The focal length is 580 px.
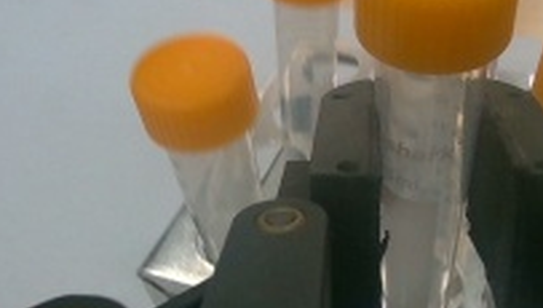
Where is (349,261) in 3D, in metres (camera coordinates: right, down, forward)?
(0.011, 0.015, 0.079)

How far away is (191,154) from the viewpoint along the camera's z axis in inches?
4.27

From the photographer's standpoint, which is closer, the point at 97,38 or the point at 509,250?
the point at 509,250

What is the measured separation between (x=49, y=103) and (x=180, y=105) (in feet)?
0.78

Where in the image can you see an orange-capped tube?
(431,84)

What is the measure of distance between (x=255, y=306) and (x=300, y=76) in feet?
0.33

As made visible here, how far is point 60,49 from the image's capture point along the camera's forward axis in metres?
0.35

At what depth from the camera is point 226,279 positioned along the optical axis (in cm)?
6.6

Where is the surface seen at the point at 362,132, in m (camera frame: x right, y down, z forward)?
(0.014, -0.003, 0.085)

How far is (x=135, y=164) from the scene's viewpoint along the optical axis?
0.906ft

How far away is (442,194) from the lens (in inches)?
3.47

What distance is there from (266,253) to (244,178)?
0.05m

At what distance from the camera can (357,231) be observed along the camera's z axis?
3.06 inches

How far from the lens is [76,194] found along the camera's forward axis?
268 mm

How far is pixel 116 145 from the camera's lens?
288 millimetres

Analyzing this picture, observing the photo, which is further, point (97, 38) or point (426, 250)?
point (97, 38)

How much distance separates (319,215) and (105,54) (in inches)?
11.47

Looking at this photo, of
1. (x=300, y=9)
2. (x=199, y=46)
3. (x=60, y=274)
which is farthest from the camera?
(x=60, y=274)
